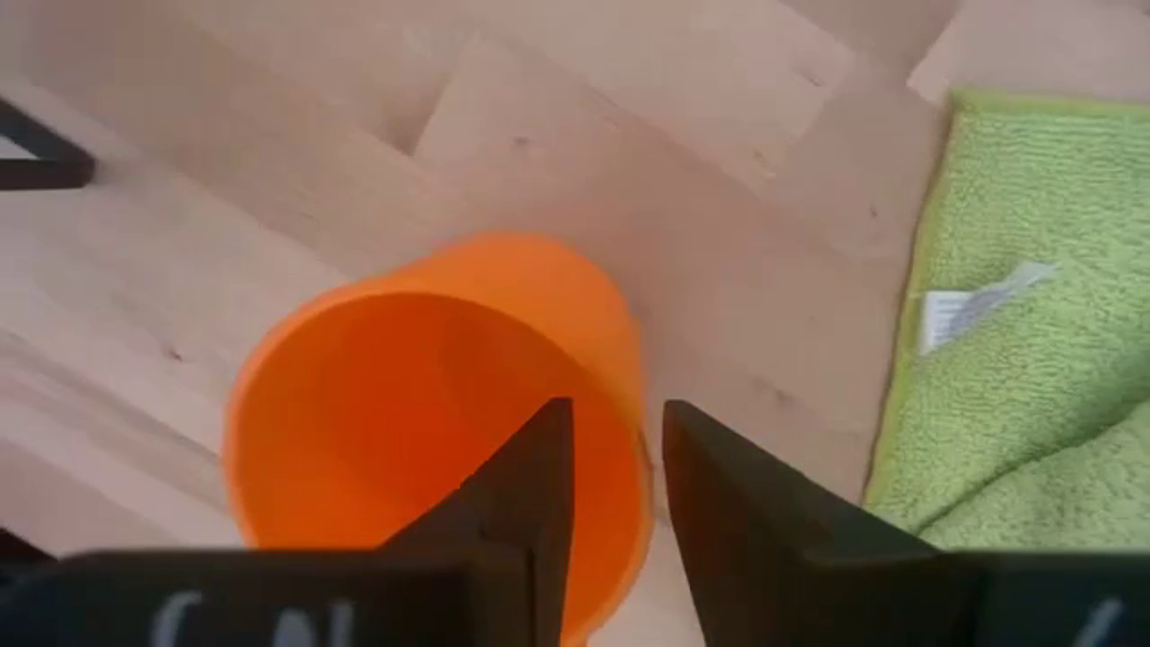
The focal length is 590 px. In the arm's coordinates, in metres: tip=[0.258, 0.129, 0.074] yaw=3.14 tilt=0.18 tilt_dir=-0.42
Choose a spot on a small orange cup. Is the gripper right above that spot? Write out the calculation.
Small orange cup: at (392, 383)
Going straight down, the gripper lands at: (651, 308)
Gap right in the picture ~ -0.070 m
Gap up in the picture ~ -0.013 m
Picture right, in the arm's axes = (cos(yaw), sin(yaw)) = (cos(3.14), sin(3.14)) = (-1.000, 0.002)
Picture up, in the arm's axes = (-sin(yaw), cos(yaw)) = (-0.002, -1.000)
Move = gap right * picture right + gap up * picture up = -0.070 * (-1.000, 0.002) + (-0.013) * (-0.002, -1.000) = (0.070, 0.013) m
Goal = tip + move = (0.258, 0.129) + (0.070, 0.013) = (0.328, 0.142) m
Length of the move = sqrt(0.070**2 + 0.013**2) = 0.071 m
Lined up (within 0.02 m)? 0.071 >= 0.02, so no
